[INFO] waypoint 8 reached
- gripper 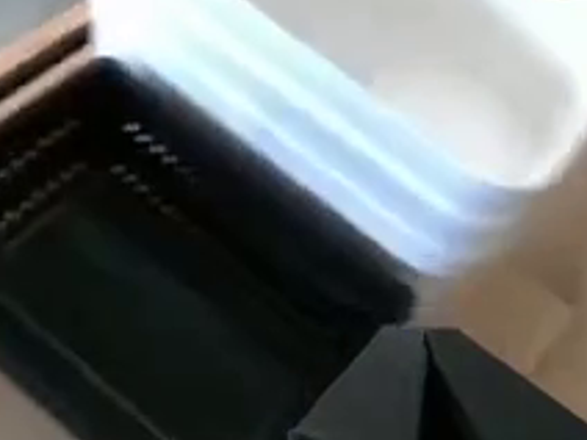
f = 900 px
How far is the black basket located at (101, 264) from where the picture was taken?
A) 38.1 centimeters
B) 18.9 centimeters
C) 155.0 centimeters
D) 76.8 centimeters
A) 38.1 centimeters
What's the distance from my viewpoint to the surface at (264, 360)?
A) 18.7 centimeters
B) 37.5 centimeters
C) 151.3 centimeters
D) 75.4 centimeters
B) 37.5 centimeters
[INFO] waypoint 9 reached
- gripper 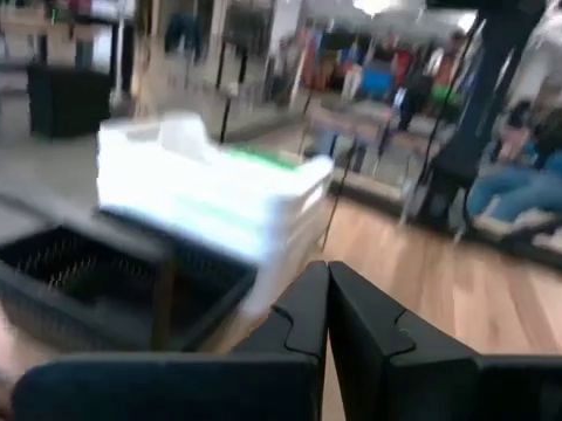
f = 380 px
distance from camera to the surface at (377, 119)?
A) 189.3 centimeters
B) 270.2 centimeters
A) 189.3 centimeters
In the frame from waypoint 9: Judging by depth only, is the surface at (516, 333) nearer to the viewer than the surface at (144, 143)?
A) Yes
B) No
B) No
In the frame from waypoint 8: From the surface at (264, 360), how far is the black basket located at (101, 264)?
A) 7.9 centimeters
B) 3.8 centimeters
A) 7.9 centimeters
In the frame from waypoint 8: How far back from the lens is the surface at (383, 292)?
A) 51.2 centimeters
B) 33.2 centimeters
B) 33.2 centimeters
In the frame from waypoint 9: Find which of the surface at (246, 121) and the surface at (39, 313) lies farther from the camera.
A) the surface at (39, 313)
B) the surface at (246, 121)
B) the surface at (246, 121)
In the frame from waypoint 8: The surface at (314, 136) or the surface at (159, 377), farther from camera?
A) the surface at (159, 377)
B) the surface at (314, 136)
A) the surface at (159, 377)
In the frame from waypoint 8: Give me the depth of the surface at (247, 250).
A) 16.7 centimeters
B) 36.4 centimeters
B) 36.4 centimeters
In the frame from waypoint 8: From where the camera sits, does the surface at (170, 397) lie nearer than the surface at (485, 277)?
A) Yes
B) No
A) Yes
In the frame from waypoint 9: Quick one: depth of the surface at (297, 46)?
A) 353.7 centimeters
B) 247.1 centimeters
A) 353.7 centimeters
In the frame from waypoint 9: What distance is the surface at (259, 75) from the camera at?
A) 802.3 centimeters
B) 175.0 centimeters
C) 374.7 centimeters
C) 374.7 centimeters
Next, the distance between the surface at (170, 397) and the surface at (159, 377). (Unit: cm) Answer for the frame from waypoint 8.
0.9 centimeters
